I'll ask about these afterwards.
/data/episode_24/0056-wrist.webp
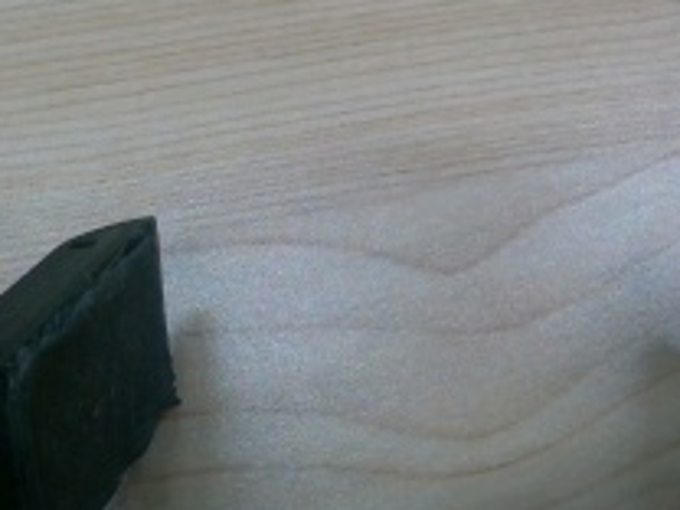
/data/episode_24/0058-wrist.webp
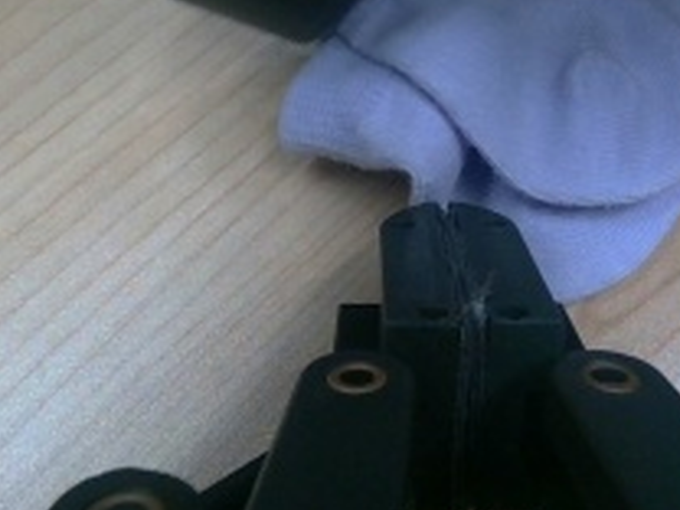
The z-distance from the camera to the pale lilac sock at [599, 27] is 11.3 centimetres.
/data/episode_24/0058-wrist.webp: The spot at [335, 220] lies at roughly 11.8 centimetres from the camera.
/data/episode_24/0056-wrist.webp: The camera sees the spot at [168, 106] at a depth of 12.3 centimetres.
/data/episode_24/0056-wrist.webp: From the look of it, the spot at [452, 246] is 10.9 centimetres from the camera.
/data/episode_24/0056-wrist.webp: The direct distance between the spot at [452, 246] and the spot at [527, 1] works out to 5.4 centimetres.
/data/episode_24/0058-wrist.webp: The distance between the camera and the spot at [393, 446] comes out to 6.1 centimetres.
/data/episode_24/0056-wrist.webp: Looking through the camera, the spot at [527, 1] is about 13.1 centimetres away.
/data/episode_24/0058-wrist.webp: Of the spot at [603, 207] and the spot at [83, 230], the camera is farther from the spot at [83, 230].
